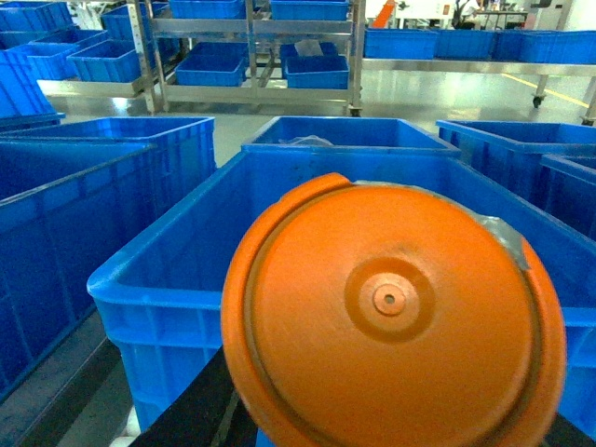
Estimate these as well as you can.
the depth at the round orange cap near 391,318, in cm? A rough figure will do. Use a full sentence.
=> The camera is separated from the round orange cap near 391,318 by 6 cm.
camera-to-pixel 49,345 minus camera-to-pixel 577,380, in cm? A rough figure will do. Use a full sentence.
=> Along the depth axis, pixel 49,345 lies beyond pixel 577,380 by 17 cm.
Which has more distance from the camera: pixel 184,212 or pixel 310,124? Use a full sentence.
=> Comparing how far pixel 310,124 and pixel 184,212 are from the camera, the farther is pixel 310,124.
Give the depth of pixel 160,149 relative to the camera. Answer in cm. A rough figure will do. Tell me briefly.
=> The photo places pixel 160,149 at a depth of 68 cm.
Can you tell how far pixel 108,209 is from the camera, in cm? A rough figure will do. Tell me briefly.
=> Pixel 108,209 has a depth from the camera of 48 cm.
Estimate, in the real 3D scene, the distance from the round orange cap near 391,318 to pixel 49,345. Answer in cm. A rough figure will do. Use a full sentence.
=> The estimated distance from pixel 49,345 to the round orange cap near 391,318 is 43 cm.
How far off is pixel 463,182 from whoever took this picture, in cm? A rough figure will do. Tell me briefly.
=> Pixel 463,182 appears at a camera distance of 50 cm.
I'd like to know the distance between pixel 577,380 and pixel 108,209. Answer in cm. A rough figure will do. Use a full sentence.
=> Taking depth into account, pixel 577,380 and pixel 108,209 are 50 cm apart.
